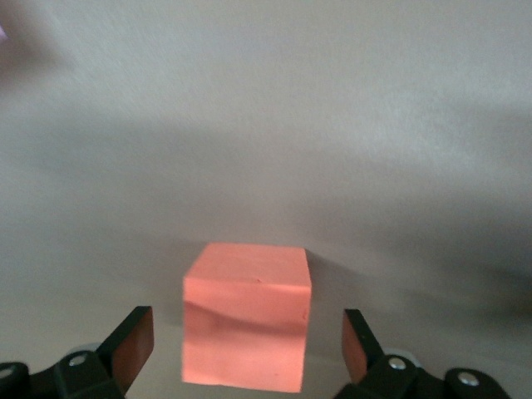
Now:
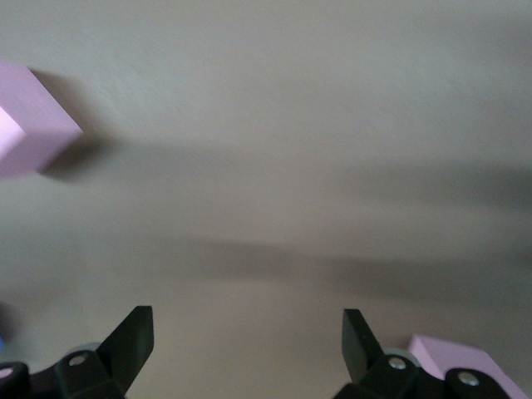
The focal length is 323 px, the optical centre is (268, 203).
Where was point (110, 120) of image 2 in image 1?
[45, 23]
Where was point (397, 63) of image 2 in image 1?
[433, 23]
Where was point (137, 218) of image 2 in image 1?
[62, 164]
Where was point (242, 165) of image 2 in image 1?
[212, 119]
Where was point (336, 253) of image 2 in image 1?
[311, 254]
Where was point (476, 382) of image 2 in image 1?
on the gripper
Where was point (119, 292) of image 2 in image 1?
[21, 258]
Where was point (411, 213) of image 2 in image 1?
[414, 219]
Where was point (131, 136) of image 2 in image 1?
[71, 52]
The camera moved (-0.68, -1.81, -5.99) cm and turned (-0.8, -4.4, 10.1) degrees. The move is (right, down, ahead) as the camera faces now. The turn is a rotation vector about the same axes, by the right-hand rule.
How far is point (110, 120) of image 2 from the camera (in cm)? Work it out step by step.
Match in image 1: (45, 23)
Lens distortion: small
Without the rotation = (45, 23) rotated by (0.8, 4.4, -10.1) degrees = (52, 65)
Disparity in x = 52 − 110 = -58 px
Pixels from centre = 52 − 268 = -216 px
Depth = (focal length × move right − pixels from centre × move ahead) / disparity = (323 × (-0.68) − (-216) × (-5.99)) / (-58) = (-219.64 − 1293.84) / (-58) = -1513.48 / (-58) = 26.1 cm
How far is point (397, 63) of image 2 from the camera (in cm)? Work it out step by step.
Match in image 1: (433, 23)
Lens distortion: small
Without the rotation = (433, 23) rotated by (0.8, 4.4, -10.1) degrees = (430, -20)
Disparity in y = -20 − 63 = -83 px
Pixels from centre = -20 − 203 = -223 px
Depth = (focal length × move down − pixels from centre × move ahead) / disparity = (323 × (-1.81) − (-223) × (-5.99)) / (-83) = (-584.63 − 1335.77) / (-83) = -1920.4 / (-83) = 23.1 cm
